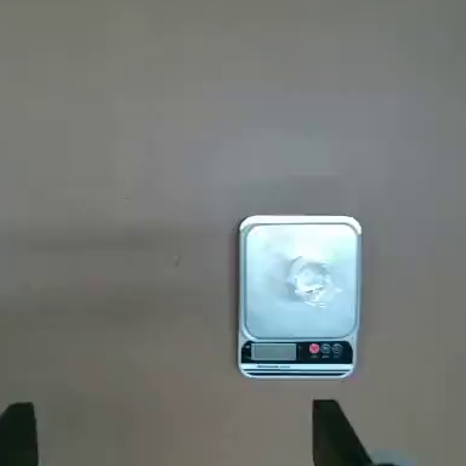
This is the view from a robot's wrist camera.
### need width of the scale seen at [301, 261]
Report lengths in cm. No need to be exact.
roughly 14cm

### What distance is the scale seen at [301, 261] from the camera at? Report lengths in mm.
roughly 557mm

